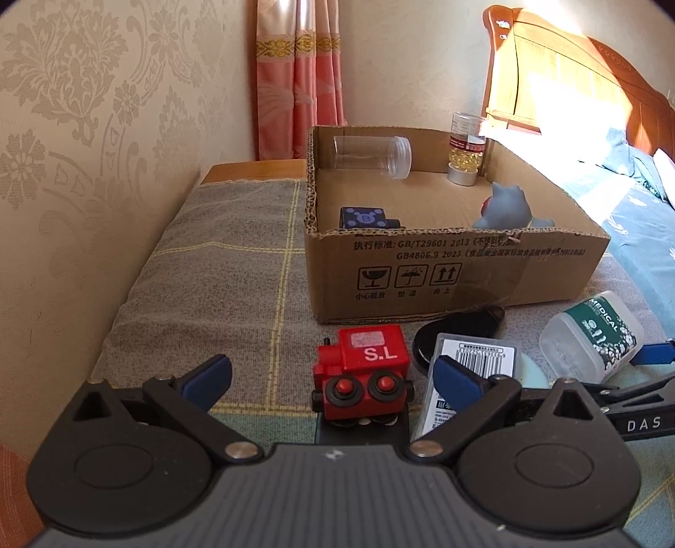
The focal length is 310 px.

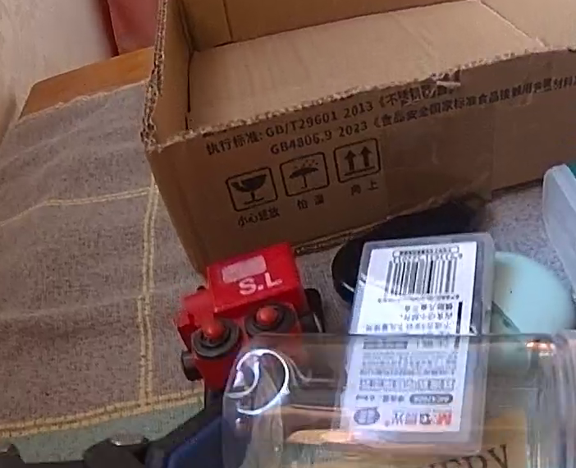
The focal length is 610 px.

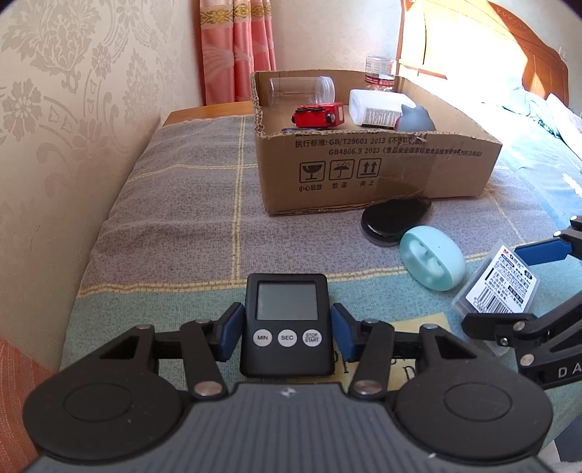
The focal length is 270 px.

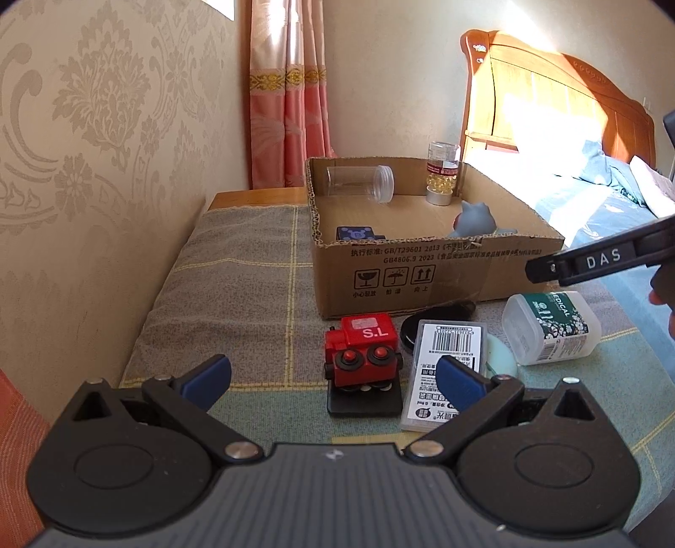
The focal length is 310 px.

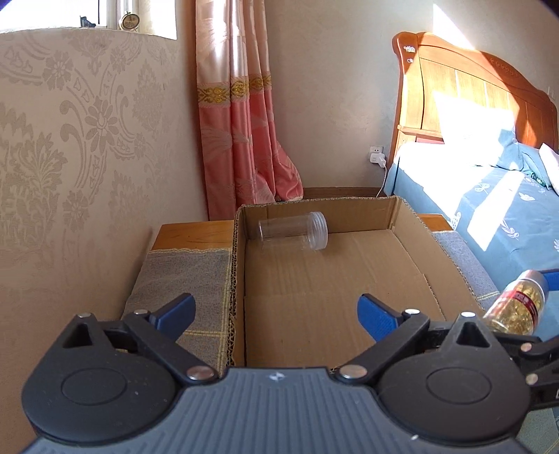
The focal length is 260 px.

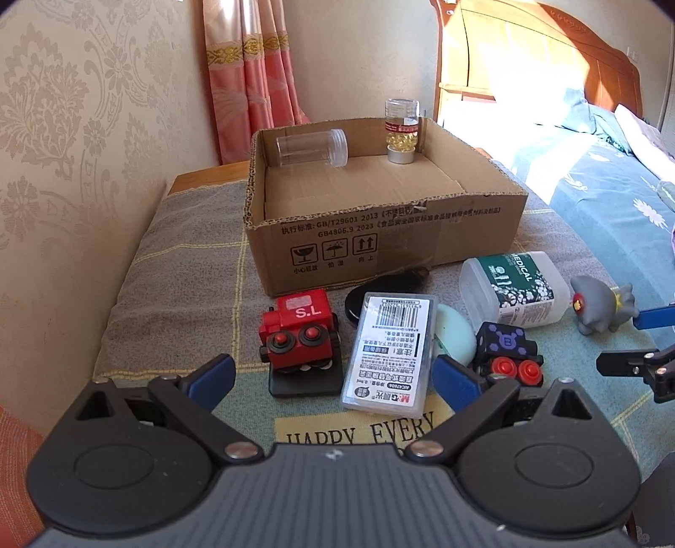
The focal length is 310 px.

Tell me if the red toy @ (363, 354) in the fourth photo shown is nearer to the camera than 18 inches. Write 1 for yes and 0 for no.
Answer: 1
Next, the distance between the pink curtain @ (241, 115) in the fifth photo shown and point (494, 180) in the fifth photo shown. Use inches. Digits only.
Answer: 44.1
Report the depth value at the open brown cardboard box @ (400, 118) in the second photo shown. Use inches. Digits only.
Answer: 10.1
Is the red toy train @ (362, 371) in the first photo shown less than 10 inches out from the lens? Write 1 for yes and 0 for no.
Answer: 1
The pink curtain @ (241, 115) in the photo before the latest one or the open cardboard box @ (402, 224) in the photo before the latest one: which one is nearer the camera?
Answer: open cardboard box
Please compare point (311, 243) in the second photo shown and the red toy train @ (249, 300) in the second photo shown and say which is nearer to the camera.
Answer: red toy train @ (249, 300) in the second photo shown
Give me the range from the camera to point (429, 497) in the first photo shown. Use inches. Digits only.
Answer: 1.8
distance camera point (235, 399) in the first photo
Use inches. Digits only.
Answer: 7.0
